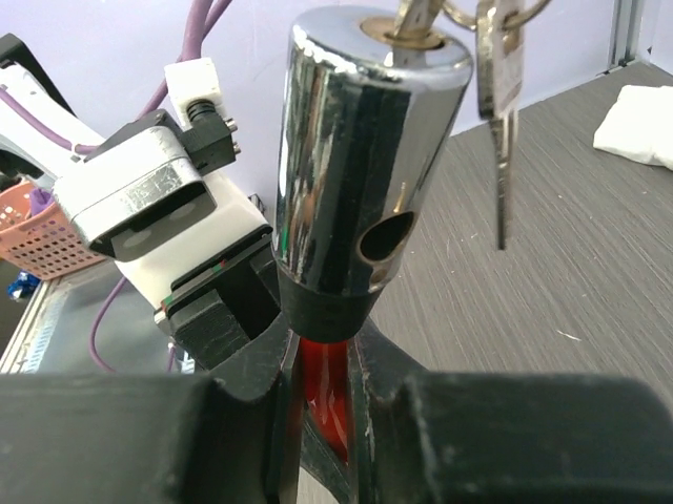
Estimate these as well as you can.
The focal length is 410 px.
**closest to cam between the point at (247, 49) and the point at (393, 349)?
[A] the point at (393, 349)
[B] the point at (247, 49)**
[A] the point at (393, 349)

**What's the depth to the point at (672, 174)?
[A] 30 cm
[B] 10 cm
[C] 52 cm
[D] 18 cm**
[C] 52 cm

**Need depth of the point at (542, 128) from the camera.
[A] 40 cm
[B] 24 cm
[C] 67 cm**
[C] 67 cm

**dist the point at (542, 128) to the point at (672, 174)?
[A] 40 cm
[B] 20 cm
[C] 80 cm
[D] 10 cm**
[B] 20 cm

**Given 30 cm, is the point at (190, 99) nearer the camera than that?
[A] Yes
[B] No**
[A] Yes

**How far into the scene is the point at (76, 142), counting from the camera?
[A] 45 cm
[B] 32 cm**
[B] 32 cm

